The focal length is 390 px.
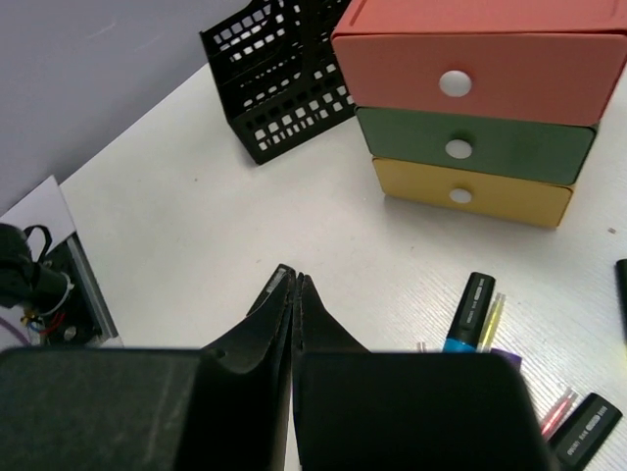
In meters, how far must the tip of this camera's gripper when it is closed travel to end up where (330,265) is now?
0.299

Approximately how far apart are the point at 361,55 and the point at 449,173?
146mm

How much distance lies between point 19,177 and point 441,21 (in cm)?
79.0

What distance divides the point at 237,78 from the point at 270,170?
0.169 metres

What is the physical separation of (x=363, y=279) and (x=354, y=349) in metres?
0.350

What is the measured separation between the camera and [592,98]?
9.53 inches

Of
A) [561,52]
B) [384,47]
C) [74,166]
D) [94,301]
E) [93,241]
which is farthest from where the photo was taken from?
[74,166]

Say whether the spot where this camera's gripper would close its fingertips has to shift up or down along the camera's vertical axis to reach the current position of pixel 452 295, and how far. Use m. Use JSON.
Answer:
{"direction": "down", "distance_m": 0.038}

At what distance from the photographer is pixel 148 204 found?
608 millimetres

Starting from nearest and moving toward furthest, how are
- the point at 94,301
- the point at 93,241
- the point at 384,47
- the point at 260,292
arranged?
the point at 384,47 → the point at 260,292 → the point at 94,301 → the point at 93,241

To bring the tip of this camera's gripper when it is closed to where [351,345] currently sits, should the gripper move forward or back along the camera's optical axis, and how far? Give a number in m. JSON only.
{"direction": "back", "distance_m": 0.067}

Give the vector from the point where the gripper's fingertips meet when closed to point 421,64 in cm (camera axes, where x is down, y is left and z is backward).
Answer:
(-14.3, -8.4, -12.4)

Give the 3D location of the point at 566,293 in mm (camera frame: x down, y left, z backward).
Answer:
(48, -234, -351)

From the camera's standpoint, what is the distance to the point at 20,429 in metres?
0.030

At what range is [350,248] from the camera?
1.473 feet

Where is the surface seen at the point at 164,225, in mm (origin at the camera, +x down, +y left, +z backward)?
(-24, 224, -574)

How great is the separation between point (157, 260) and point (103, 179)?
0.252 metres

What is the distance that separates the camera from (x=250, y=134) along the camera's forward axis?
51.9 centimetres

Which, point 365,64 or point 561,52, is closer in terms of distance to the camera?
point 561,52

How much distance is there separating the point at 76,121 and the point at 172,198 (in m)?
0.304

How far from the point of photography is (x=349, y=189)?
0.490 m

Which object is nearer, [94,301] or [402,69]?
[402,69]

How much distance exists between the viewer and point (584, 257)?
0.360m

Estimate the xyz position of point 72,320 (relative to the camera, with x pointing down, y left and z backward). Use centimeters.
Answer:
(11.0, 33.7, -53.0)

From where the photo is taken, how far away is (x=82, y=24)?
638 mm

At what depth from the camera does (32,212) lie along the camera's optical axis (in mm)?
701

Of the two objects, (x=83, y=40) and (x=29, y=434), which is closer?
(x=29, y=434)
